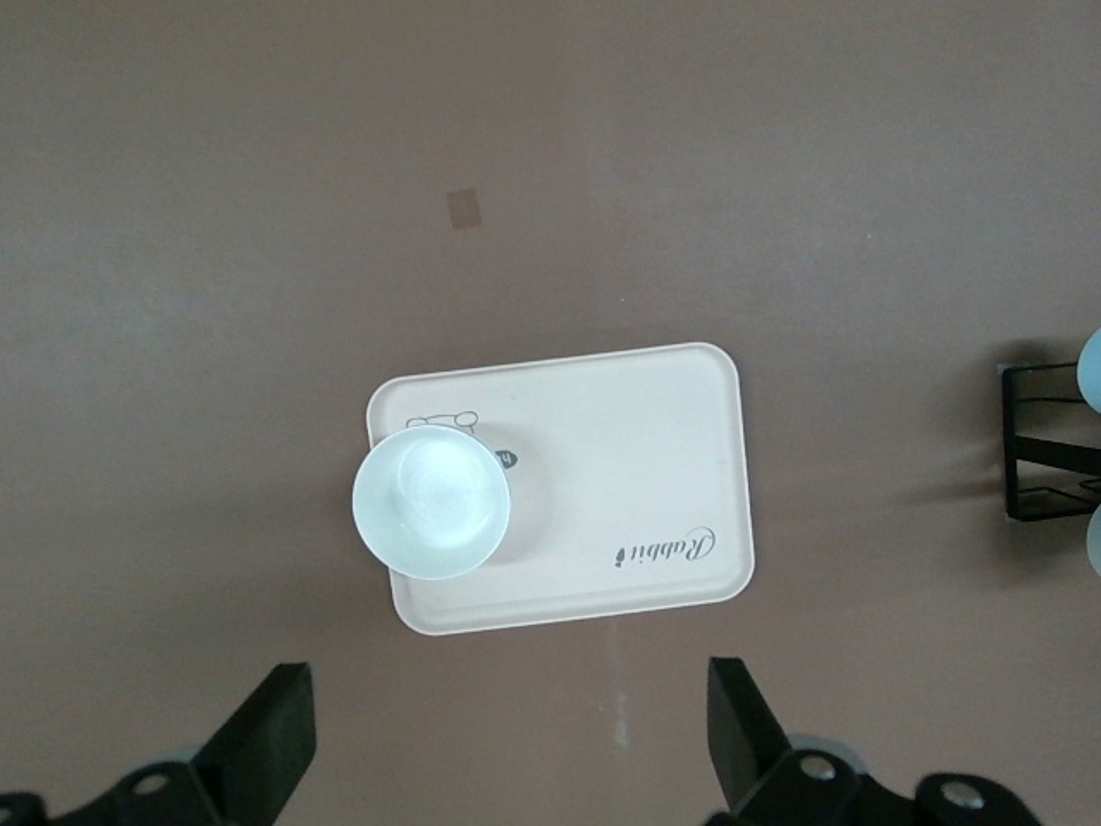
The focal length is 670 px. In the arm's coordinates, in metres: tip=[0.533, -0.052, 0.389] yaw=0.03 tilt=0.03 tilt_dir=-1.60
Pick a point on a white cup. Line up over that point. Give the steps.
White cup: pixel (430, 491)
Where the gripper would land: (544, 438)
Gap right in the picture ~ -0.093 m
Gap up in the picture ~ -0.039 m
Picture right, in the arm's axes = (cos(yaw), sin(yaw)) = (cos(0.03), sin(0.03)) = (1.000, 0.030)
Picture up, in the arm's axes = (-sin(yaw), cos(yaw)) = (-0.030, 1.000)
Move = gap right * picture right + gap up * picture up = -0.093 * (1.000, 0.030) + (-0.039) * (-0.030, 1.000) = (-0.092, -0.042) m
Target = tip + move = (0.533, -0.052) + (-0.092, -0.042) = (0.441, -0.094) m
Length of the move = sqrt((-0.092)**2 + (-0.042)**2) = 0.101 m
Lined up before the move (within 0.02 m)? 0.101 >= 0.02, so no
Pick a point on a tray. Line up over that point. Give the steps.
Tray: pixel (621, 446)
Where the gripper would land: (544, 438)
Gap right in the picture ~ 0.063 m
Gap up in the picture ~ -0.008 m
Picture right, in the arm's axes = (cos(yaw), sin(yaw)) = (cos(0.03), sin(0.03)) = (1.000, 0.030)
Picture up, in the arm's axes = (-sin(yaw), cos(yaw)) = (-0.030, 1.000)
Move = gap right * picture right + gap up * picture up = 0.063 * (1.000, 0.030) + (-0.008) * (-0.030, 1.000) = (0.063, -0.006) m
Target = tip + move = (0.533, -0.052) + (0.063, -0.006) = (0.596, -0.058) m
Length of the move = sqrt(0.063**2 + (-0.006)**2) = 0.063 m
Lined up before the move (within 0.02 m)? 0.063 >= 0.02, so no
